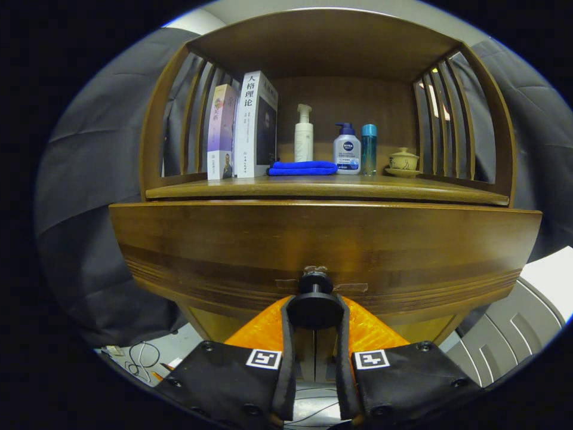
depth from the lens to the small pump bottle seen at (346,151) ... 15.5 inches
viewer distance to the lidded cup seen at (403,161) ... 14.9 inches
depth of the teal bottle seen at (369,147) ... 15.5 inches
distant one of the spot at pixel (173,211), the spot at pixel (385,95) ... the spot at pixel (385,95)
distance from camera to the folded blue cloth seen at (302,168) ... 14.6 inches
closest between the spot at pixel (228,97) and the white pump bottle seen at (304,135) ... the spot at pixel (228,97)
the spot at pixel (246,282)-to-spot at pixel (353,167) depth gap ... 9.2 inches
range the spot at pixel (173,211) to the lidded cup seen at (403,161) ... 17.8 inches
